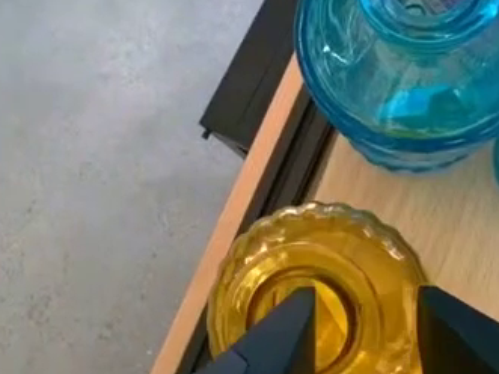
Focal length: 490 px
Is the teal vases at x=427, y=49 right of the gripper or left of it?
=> right
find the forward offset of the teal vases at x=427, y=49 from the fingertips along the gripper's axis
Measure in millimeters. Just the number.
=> 22
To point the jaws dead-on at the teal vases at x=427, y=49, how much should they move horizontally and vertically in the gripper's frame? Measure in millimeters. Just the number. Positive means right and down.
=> [15, -54]
